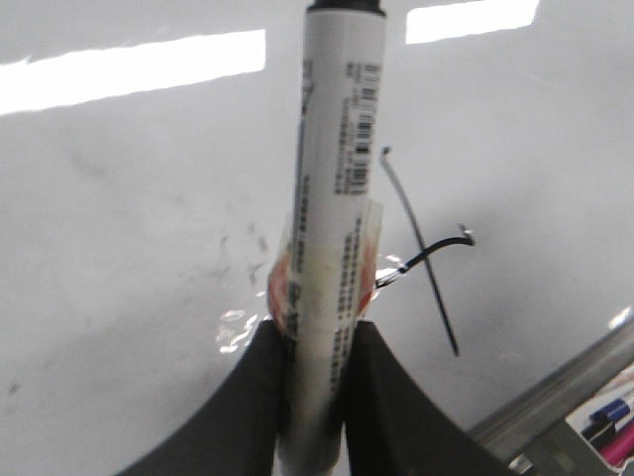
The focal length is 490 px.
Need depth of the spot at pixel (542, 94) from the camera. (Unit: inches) 11.7 inches.
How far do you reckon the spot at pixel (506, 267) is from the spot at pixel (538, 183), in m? 0.058 meters.
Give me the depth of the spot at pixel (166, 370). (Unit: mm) 162 millimeters.
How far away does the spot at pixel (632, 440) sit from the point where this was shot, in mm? 415 millimeters.
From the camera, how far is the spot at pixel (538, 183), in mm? 276 millimeters.
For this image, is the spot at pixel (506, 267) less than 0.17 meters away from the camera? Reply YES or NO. NO.
